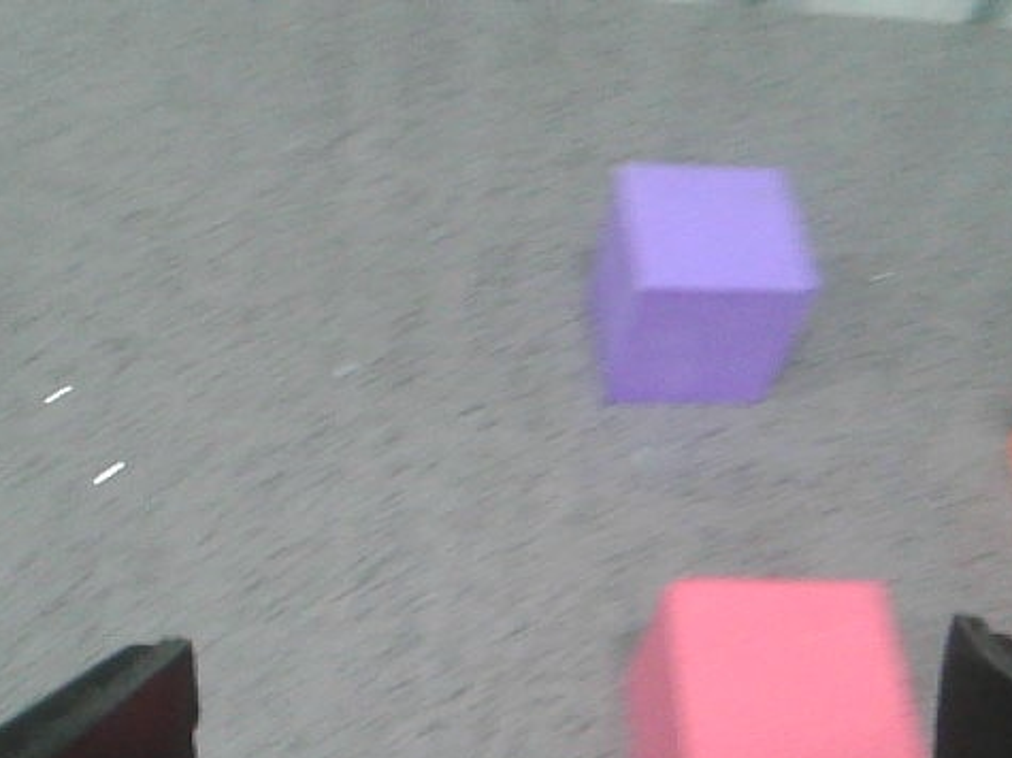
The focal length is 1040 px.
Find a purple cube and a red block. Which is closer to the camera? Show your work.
Purple cube: pixel (706, 277), depth ≈ 34.2 cm
Red block: pixel (772, 718), depth ≈ 25.5 cm
Depths: 25.5 < 34.2
Closer to the camera: red block
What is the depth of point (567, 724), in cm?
30.9
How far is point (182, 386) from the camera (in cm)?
36.2
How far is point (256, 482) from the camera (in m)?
0.34
